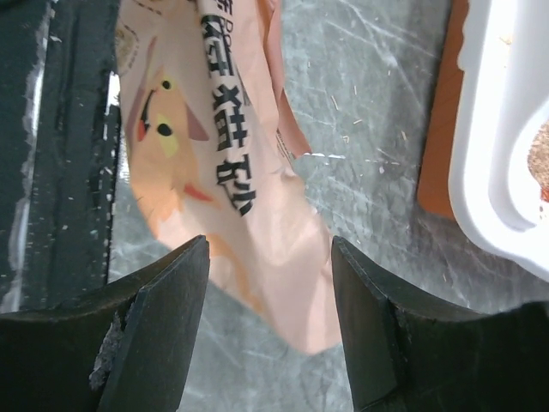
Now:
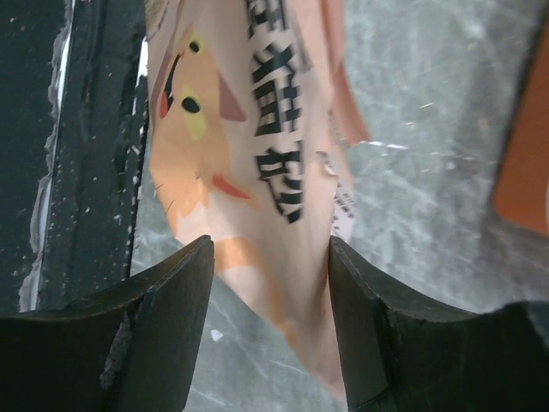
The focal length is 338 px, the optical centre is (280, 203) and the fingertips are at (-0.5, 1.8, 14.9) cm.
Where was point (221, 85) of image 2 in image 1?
[188, 113]
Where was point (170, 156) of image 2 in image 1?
[148, 172]
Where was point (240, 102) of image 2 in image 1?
[204, 126]
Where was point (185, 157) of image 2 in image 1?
[161, 172]
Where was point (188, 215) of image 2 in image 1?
[166, 220]
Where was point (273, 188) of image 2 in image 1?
[227, 190]
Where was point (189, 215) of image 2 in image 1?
[167, 219]
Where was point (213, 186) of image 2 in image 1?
[185, 194]
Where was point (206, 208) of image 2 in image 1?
[180, 212]
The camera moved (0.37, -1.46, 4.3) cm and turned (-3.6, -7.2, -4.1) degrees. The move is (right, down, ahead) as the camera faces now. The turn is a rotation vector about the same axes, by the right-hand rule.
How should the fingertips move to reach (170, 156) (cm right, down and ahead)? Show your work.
Match in image 1: (148, 172)
Lens distortion: small
Corrected for the turn = (148, 172) rotated by (3.6, 7.2, 4.1) degrees = (197, 144)
Shift in x = 197 - 170 = 27 px
Pixels from centre = 197 - 280 = -83 px
Depth = (focal length * move right - pixels from centre * move ahead) / shift = (338 * 0.37 - (-83) * 4.3) / 27 = (125.06 - (-356.9)) / 27 = 481.96 / 27 = 17.9 cm
Right of the camera = (x - centre x) * depth / focal length = (170 - 280) * 17.9 / 338 = -5.8 cm
Down from the camera = (y - centre y) * depth / focal length = (156 - 203) * 17.9 / 338 = -2.5 cm
Offset = (right, down, depth) - fingertips = (-5.8, -2.5, 17.9) - (-0.5, 1.8, 14.9) = (-5.3, -4.3, 3.0) cm
Is that point where the fingertips would close? no
